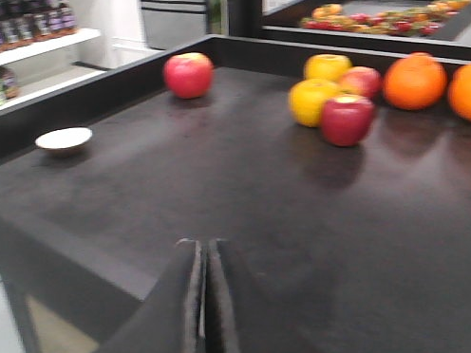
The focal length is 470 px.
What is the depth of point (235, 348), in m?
0.073
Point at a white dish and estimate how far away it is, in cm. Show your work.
Location: (63, 140)
Edge pixels: (35, 140), (87, 140)
Apparent span = 87 − 35 = 52 px
Physical span ≈ 8.5 cm
Distance = focal length × physical span / apparent span = 470 × 8.5 / 52 = 76.8 cm
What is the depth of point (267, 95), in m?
0.878
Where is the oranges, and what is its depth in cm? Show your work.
Location: (416, 81)
Edge pixels: (414, 53), (414, 109)
Apparent span = 109 − 53 = 56 px
Physical span ≈ 9.6 cm
Distance = focal length × physical span / apparent span = 470 × 9.6 / 56 = 80.6 cm
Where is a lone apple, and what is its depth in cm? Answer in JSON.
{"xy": [188, 75], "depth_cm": 92.8}
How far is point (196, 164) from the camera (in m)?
0.696
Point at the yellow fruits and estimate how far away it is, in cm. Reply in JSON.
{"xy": [311, 102], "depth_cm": 72.6}
